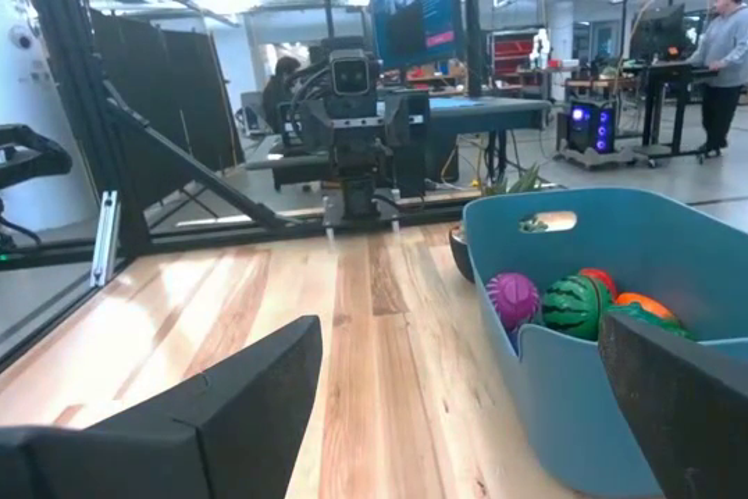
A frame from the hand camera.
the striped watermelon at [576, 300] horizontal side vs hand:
Right.
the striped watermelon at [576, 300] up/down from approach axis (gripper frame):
Down: 0.116 m.
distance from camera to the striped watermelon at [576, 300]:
0.382 m.
